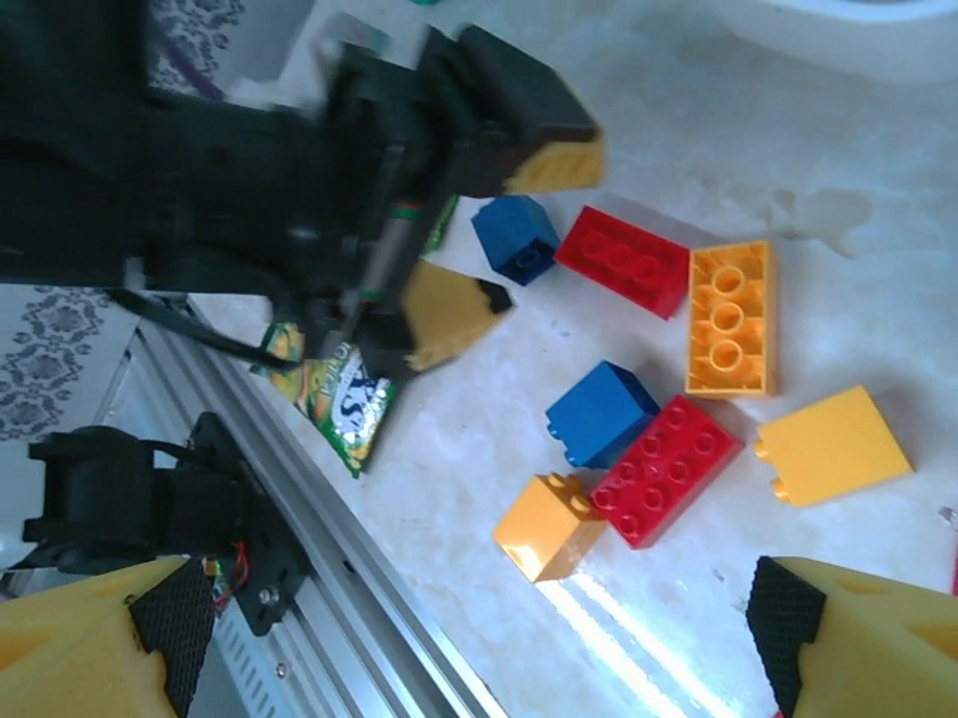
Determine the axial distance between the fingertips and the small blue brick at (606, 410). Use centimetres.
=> 15.5 centimetres.
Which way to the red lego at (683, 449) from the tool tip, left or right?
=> Right.
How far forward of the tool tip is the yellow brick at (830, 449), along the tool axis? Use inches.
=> 4.0 inches.
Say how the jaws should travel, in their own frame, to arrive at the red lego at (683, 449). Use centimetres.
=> 8.6 centimetres to the right, 6.7 centimetres down, 13.9 centimetres forward.
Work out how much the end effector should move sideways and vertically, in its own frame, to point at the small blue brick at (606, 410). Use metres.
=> 0.056 metres to the right, 0.058 metres down.
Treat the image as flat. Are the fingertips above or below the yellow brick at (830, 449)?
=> Below.
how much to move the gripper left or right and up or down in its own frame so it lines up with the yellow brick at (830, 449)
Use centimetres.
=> 12.2 centimetres to the right, 4.3 centimetres down.
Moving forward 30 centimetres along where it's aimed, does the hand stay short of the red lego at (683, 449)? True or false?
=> False.
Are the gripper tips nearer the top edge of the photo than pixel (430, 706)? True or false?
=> True.
